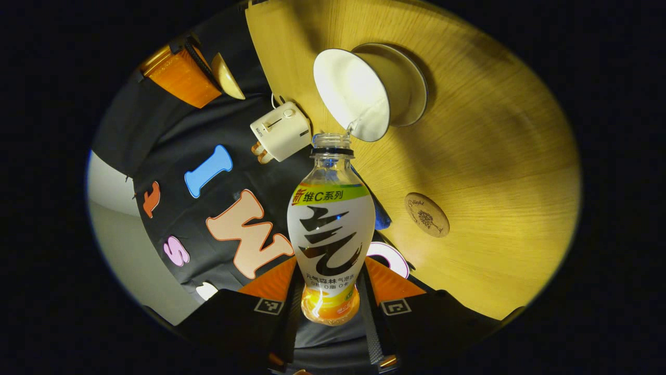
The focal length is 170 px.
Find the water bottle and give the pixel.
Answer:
(330,219)

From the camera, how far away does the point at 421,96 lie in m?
0.090

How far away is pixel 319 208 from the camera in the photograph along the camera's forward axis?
8.5 centimetres

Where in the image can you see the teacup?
[359,94]

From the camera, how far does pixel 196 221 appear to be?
0.650 m

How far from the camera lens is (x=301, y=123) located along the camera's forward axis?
44.2cm

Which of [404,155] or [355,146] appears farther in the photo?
[355,146]

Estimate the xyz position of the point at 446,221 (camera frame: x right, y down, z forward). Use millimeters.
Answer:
(164, 50, 195)

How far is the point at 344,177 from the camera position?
0.320 feet

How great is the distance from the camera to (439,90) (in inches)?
3.30

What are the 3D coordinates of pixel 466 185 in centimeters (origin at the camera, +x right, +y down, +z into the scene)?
(13.5, -0.6, 12.7)

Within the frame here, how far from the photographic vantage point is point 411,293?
0.070m

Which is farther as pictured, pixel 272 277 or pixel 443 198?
pixel 443 198

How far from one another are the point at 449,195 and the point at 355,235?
148 millimetres

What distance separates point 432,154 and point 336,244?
14.3 centimetres

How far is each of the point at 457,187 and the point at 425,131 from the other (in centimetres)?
7.6

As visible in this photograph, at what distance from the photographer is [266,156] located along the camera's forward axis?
1.763 ft

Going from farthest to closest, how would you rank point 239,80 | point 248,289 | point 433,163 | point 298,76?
point 239,80 > point 298,76 > point 433,163 > point 248,289

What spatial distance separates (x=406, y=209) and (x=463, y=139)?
215 mm
